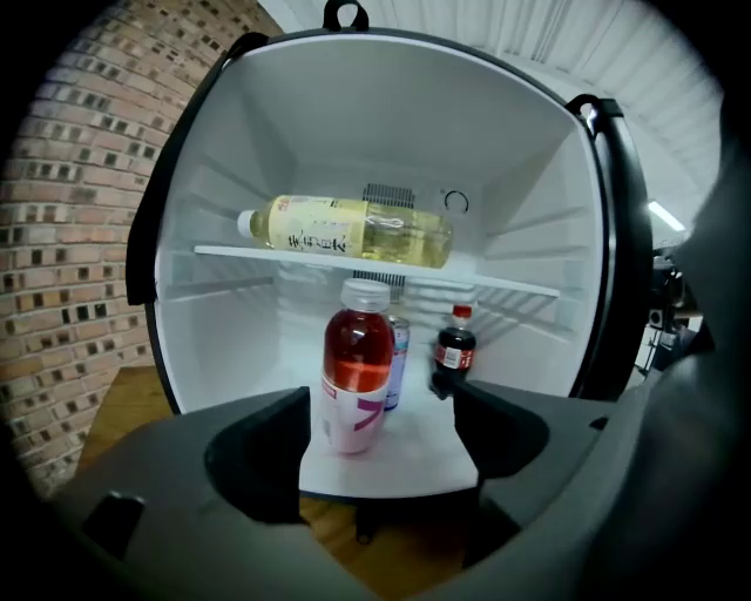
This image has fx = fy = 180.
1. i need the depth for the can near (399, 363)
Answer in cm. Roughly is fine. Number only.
23
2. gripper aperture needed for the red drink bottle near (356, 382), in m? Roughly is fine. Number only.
0.06
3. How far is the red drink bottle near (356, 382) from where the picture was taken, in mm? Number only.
139
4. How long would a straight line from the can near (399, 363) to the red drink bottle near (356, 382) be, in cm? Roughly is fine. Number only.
11
